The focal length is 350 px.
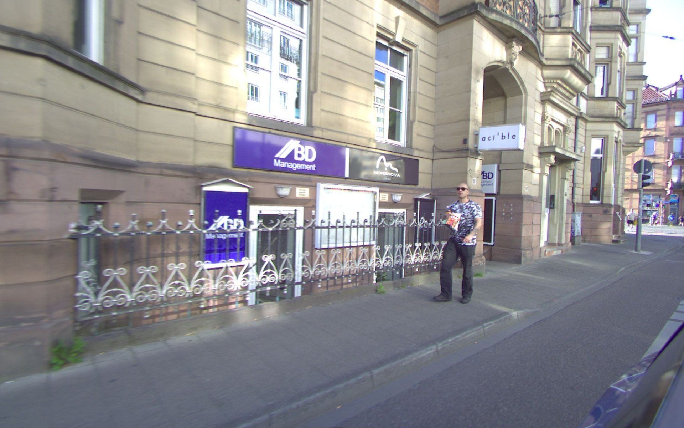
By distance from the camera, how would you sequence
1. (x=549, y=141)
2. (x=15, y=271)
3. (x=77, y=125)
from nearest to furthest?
(x=15, y=271) < (x=77, y=125) < (x=549, y=141)

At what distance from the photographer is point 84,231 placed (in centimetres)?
379

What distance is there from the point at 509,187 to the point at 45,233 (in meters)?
10.1

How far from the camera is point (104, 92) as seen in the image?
362cm

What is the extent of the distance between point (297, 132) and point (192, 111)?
5.64ft

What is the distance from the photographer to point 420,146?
8.02m

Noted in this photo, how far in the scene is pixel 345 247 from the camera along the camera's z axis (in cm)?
646

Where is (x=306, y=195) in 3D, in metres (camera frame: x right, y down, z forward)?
(-0.52, -0.23, 5.89)

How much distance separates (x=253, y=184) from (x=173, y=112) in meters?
1.40

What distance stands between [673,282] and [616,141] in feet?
40.8

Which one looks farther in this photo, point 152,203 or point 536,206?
point 536,206

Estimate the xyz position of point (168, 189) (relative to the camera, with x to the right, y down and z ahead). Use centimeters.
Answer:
(-207, -24, 435)

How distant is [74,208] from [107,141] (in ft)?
2.67

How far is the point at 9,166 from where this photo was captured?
2720 mm

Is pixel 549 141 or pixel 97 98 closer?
pixel 97 98

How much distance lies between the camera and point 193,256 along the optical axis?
4581 mm

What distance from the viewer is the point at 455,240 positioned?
5389 mm

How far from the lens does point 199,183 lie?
4.59 meters

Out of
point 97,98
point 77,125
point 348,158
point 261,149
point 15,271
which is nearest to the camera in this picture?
point 15,271

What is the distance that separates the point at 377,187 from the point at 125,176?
4305 mm

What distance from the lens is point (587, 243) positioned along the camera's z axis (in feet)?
47.7

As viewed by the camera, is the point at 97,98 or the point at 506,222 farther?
the point at 506,222

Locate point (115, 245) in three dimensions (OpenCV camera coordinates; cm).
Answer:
(-236, 37, 377)
